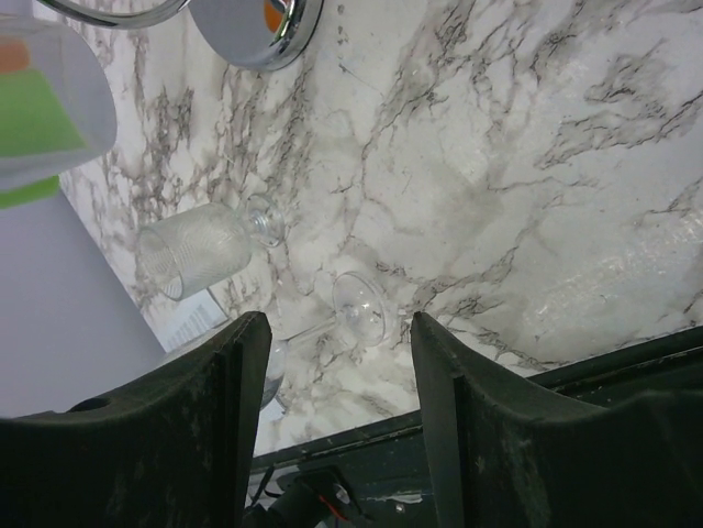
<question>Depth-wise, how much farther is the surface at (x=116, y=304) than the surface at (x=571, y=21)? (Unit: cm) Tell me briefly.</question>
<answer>Roughly 66.0 centimeters.</answer>
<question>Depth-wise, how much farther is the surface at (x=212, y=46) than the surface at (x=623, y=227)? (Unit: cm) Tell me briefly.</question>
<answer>Roughly 12.3 centimeters.</answer>
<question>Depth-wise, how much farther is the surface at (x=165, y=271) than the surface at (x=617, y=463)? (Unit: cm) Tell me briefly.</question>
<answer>Roughly 31.5 centimeters.</answer>
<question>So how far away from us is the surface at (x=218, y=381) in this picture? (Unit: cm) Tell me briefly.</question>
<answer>Approximately 9.5 centimeters.</answer>
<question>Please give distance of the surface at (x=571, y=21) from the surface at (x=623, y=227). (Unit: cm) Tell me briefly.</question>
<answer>It comes to 10.5 centimeters.</answer>
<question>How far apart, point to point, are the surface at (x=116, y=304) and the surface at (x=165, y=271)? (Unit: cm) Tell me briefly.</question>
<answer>~60.9 centimeters</answer>
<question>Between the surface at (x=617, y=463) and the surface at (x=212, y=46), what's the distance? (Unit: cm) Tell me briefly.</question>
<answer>approx 39.1 centimeters</answer>
